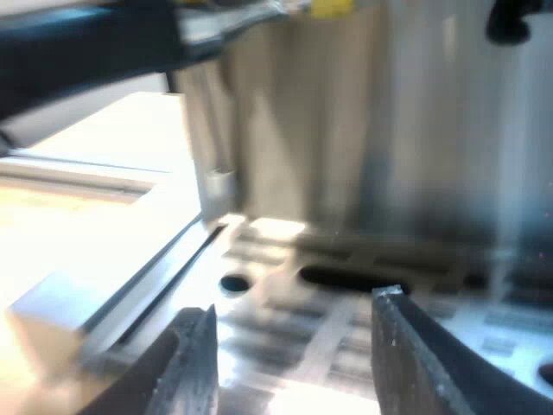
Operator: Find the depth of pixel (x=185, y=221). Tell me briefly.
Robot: Estimated at 13.2 inches.
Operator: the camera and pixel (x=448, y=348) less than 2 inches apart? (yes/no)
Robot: No.
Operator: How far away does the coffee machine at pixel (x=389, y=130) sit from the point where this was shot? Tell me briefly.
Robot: About 9.8 inches.
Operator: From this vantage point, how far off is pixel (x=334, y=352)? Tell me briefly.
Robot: Somewhere near 8.7 inches.
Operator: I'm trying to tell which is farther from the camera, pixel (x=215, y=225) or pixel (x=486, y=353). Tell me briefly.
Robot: It would be pixel (x=215, y=225).
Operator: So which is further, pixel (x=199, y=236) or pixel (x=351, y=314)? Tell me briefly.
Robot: Pixel (x=199, y=236) is deeper.
